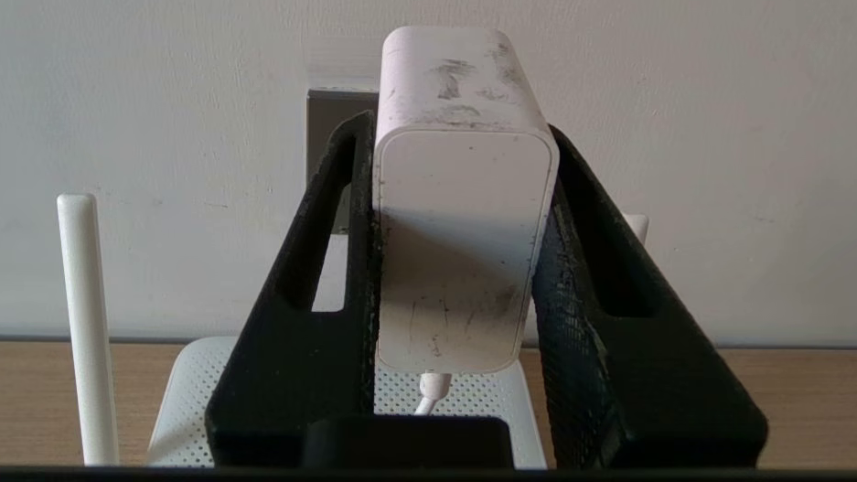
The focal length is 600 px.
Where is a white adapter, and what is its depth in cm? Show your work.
Pixel: (466, 151)
Edges: (373, 196), (550, 204)
Size in pixels = sqrt((550 - 373)**2 + (204 - 196)**2) = 177 px
Physical size ~ 2.9 cm
Depth = focal length * physical size / size in pixels = 600 * 2.9 / 177 = 9.8 cm
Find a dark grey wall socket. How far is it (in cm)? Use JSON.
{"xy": [333, 105], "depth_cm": 29.5}
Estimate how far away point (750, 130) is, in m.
0.34
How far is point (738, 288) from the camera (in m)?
0.40
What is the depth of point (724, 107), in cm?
32.7
